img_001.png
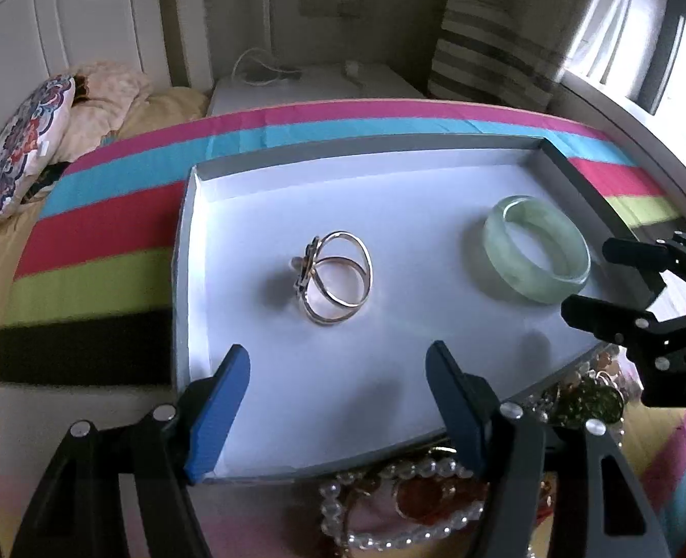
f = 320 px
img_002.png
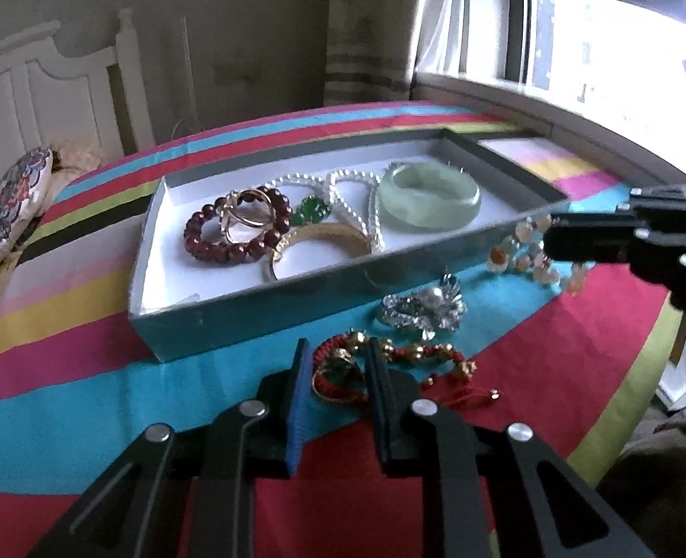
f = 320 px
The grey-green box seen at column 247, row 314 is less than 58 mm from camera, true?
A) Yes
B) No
B
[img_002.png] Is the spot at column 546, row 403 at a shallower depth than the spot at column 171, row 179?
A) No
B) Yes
B
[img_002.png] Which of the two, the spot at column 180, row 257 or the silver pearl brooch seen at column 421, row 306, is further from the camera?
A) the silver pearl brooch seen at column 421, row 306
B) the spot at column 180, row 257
B
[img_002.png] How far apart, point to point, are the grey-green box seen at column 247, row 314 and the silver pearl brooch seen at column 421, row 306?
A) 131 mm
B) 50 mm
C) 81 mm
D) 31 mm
C
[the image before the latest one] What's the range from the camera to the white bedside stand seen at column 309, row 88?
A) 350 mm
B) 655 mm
B
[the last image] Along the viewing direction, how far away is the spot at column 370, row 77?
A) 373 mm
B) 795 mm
B
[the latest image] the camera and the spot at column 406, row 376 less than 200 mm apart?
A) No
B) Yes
B
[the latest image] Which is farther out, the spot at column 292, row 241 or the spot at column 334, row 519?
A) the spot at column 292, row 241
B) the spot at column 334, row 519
A
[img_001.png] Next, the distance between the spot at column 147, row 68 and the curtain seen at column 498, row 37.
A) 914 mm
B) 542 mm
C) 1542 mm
A
